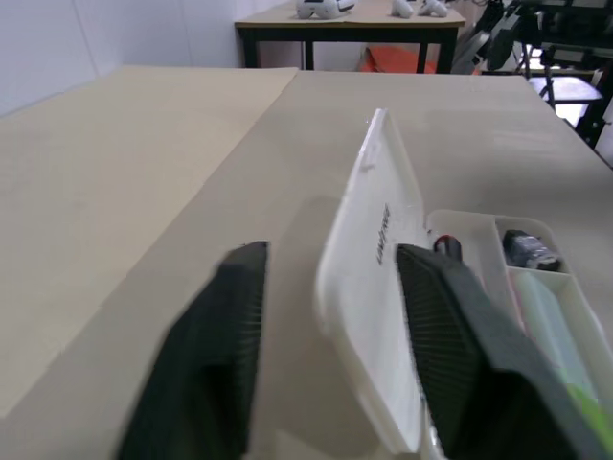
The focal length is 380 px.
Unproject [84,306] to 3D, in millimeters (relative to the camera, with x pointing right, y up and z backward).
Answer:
(-136, -46, -231)

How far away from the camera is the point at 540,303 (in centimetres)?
20.9

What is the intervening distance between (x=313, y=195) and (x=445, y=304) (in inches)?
10.29

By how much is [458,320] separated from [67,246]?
29.9 cm

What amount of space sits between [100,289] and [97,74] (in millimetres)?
683

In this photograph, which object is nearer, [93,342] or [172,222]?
[93,342]

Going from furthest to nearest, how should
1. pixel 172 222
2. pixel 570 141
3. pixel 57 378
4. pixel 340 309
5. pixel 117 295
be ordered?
pixel 570 141 > pixel 172 222 > pixel 117 295 > pixel 57 378 > pixel 340 309

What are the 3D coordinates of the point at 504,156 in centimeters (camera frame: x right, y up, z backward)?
(19.8, 7.5, -37.6)

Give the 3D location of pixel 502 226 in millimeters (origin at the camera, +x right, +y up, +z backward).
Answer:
(142, 3, -271)

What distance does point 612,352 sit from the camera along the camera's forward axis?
18.2 centimetres

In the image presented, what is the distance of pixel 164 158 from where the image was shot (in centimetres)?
41.2

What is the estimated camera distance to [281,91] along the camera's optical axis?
0.608 meters

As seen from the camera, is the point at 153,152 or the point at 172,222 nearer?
the point at 172,222

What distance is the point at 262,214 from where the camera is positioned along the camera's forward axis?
0.309 m

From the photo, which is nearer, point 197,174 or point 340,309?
point 340,309

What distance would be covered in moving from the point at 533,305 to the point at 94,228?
315 mm

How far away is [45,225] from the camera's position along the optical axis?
1.009 ft

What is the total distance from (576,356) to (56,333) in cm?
27.5

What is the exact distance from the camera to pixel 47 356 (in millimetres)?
200

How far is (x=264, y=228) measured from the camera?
0.291m

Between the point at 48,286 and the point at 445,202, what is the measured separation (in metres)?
0.293

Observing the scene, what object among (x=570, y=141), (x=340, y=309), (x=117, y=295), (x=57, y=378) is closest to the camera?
(x=340, y=309)

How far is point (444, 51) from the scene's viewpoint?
1167 mm
